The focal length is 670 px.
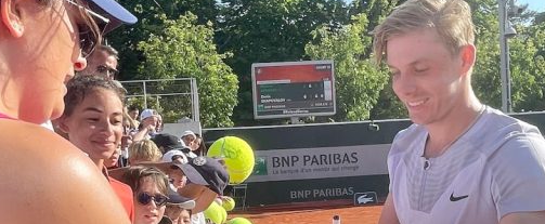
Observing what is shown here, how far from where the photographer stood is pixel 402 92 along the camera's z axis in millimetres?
2524

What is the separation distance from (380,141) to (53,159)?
18.7 m

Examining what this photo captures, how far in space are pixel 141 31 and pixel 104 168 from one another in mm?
33422

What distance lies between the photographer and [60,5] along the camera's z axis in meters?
1.16

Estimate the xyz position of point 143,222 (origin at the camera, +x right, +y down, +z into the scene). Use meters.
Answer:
(-0.77, 0.66, 3.98)

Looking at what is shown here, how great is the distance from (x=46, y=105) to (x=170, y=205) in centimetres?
388

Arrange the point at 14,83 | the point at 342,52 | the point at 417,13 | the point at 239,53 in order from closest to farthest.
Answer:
the point at 14,83
the point at 417,13
the point at 342,52
the point at 239,53

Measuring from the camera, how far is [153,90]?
85.0ft

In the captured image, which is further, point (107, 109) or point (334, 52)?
point (334, 52)

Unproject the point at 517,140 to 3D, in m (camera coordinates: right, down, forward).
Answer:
(0.78, 0.09, 2.15)

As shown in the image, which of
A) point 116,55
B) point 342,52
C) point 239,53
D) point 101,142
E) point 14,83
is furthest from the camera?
point 239,53

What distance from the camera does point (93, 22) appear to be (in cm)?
126

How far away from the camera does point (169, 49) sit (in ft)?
94.9

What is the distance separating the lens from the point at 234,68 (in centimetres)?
3875

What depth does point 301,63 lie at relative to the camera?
2600cm

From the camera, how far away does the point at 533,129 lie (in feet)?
7.41

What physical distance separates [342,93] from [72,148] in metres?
31.2

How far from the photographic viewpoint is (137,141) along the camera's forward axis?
6.41 m

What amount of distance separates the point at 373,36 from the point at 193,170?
11.6 ft

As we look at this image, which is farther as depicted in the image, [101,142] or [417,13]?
[101,142]

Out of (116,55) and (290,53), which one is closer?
(116,55)

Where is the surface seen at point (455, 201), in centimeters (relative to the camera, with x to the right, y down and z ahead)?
(61, 30, 226)

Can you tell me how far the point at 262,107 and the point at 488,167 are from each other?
23844mm
